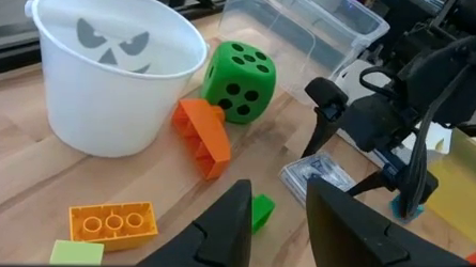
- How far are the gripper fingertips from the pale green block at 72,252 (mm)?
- The distance from the fingertips to the pale green block at 72,252 is 194 mm.
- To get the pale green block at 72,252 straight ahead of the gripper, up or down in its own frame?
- To aim directly at the pale green block at 72,252, the end effector must shift, in its own frame, down.
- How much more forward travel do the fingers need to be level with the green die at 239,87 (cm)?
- Counting only the direction the gripper points, the green die at 239,87 is ahead of the jaw tips by 32.4 cm.
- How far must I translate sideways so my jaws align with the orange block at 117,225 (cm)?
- The side offset from the fingertips to the orange block at 117,225 works out to 11.7 cm left.
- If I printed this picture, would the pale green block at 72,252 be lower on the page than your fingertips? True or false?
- True.
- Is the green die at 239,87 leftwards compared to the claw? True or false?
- true
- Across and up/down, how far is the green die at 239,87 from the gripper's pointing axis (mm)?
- The alignment correction needed for the green die at 239,87 in the gripper frame is 25 mm left and 39 mm down.
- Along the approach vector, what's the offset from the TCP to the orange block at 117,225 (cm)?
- Ignoring sideways offset, the orange block at 117,225 is ahead of the fingertips along the approach axis by 13.7 cm.
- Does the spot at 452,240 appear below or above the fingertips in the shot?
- The spot at 452,240 appears below the fingertips in the shot.
